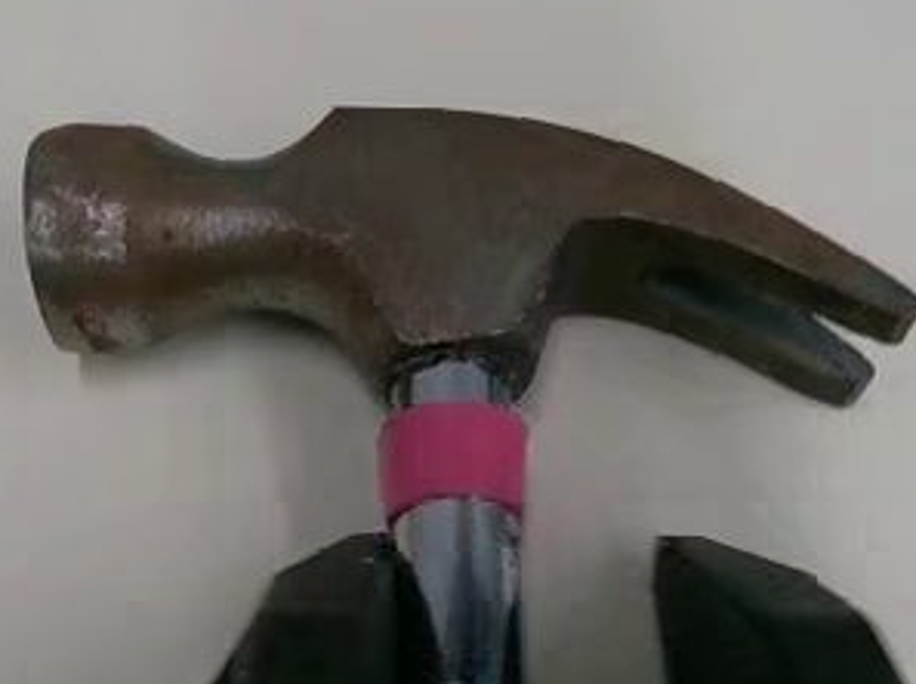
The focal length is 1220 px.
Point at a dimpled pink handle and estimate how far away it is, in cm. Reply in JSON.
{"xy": [445, 451], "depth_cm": 9.7}
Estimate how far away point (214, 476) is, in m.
0.110
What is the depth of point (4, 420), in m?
0.112
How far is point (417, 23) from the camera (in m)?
0.131
